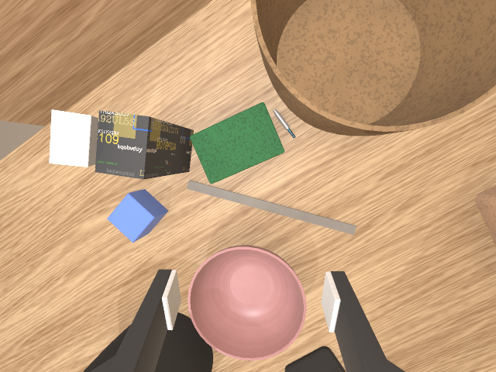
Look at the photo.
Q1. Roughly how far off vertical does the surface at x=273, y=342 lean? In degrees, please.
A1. 18

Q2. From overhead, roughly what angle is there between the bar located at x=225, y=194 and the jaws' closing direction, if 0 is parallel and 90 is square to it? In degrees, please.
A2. 14

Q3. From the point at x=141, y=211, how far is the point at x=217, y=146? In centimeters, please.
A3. 12

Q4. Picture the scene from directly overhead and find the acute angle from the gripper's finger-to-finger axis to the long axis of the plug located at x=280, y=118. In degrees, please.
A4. 53

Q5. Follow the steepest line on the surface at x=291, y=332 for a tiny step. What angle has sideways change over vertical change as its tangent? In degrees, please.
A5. 13

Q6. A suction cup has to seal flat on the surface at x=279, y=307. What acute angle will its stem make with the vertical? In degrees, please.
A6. 40

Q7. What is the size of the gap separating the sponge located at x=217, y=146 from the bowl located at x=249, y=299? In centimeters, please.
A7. 8

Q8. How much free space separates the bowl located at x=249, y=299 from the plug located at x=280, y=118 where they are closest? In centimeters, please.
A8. 14

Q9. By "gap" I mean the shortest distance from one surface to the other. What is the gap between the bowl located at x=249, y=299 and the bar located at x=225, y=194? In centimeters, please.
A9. 5

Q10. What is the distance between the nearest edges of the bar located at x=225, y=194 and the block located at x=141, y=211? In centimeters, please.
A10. 4

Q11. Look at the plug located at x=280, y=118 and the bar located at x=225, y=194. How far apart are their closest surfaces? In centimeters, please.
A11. 9

